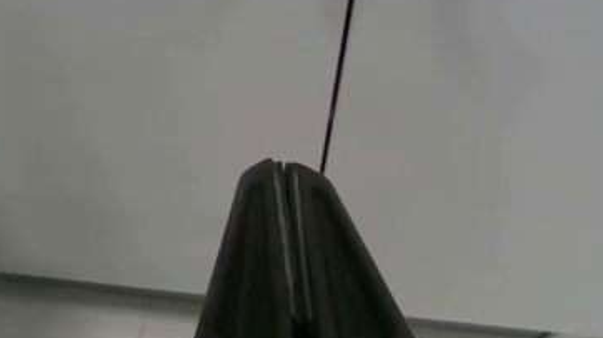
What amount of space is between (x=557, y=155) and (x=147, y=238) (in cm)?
41.2

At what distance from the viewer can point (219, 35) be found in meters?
0.405

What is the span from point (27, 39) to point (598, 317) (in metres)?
0.677

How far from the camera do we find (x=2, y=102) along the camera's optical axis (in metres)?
0.454

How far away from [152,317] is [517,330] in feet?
1.685

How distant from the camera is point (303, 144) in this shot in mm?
485

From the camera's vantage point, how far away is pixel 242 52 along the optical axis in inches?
16.38

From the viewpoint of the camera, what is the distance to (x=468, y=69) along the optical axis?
0.424 m

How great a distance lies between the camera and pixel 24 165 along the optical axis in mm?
512

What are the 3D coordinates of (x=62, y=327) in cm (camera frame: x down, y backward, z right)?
(21.9, -71.7, -33.0)

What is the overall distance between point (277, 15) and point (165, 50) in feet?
0.296

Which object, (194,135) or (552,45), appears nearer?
(552,45)

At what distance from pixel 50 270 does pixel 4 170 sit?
0.184 metres

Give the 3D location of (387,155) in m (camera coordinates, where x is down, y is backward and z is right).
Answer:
(-0.011, -0.493, 0.074)

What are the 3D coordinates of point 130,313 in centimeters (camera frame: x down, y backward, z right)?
(20.5, -74.2, -24.0)

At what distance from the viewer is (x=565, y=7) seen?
387 millimetres

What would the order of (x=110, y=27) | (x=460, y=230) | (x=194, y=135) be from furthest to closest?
(x=460, y=230), (x=194, y=135), (x=110, y=27)

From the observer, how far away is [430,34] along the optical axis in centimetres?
40.3

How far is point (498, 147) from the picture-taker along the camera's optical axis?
0.482 meters

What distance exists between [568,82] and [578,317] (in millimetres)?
369

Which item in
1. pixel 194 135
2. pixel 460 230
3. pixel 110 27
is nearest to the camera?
pixel 110 27

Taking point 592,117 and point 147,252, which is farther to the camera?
point 147,252

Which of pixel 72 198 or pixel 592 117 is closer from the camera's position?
pixel 592 117
